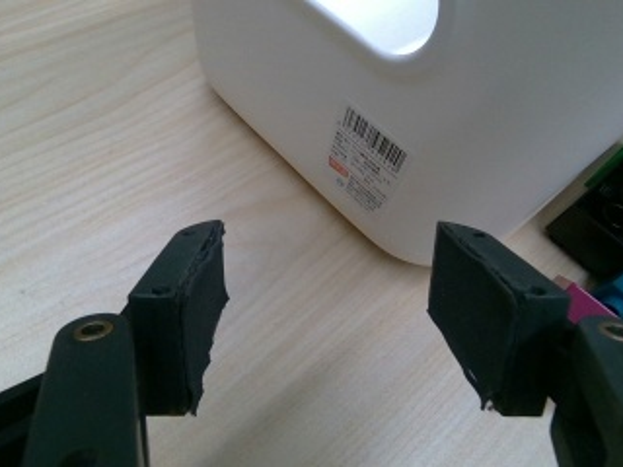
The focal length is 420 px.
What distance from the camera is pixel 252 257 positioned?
17.2 centimetres

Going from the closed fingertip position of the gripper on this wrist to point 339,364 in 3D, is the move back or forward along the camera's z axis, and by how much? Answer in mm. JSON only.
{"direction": "forward", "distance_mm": 41}

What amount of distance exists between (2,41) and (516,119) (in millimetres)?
249

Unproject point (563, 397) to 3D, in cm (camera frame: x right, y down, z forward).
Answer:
(4.1, 2.7, 7.1)

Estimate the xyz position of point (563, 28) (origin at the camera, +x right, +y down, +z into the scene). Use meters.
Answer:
(0.053, -0.043, 0.090)

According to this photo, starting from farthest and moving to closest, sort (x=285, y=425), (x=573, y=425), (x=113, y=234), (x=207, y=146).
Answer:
(x=207, y=146) > (x=113, y=234) > (x=285, y=425) > (x=573, y=425)

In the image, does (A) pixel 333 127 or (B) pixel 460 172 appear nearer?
(B) pixel 460 172

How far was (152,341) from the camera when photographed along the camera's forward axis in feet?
0.23

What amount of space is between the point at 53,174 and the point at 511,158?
0.18m

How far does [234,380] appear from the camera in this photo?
0.15m

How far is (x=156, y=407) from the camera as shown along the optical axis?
74 millimetres

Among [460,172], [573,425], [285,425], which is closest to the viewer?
[573,425]

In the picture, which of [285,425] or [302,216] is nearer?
[285,425]

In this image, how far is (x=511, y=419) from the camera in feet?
0.51

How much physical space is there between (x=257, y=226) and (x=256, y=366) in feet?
0.19

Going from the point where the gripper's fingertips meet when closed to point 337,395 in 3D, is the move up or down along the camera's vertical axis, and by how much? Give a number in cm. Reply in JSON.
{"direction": "down", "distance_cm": 5.0}

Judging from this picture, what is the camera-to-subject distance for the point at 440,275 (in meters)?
0.10

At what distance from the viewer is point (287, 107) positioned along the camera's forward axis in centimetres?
16.0

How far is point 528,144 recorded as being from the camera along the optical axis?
114 millimetres

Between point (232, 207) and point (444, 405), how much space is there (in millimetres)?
114

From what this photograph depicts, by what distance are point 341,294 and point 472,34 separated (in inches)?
4.12

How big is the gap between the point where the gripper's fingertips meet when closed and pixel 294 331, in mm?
55

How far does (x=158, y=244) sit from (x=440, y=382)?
0.397ft

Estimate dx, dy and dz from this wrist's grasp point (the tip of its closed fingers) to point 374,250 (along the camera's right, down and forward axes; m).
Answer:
(0.022, 0.000, 0.069)

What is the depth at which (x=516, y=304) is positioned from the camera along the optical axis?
73 millimetres

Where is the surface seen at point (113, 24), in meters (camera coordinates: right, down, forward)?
(-0.112, -0.118, 0.232)

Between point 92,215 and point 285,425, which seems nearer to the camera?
point 285,425
